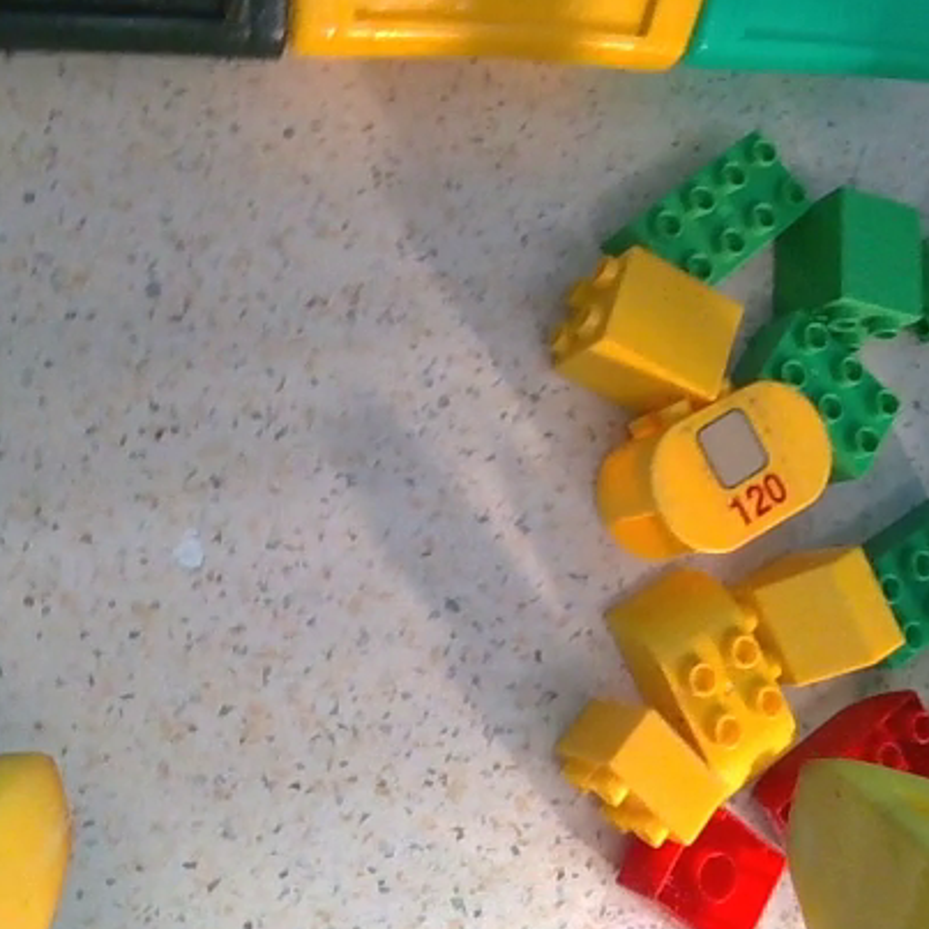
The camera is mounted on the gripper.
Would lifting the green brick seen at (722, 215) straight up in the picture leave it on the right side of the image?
yes
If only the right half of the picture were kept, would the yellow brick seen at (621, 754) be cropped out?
no
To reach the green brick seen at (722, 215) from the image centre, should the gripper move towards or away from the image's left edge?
away from
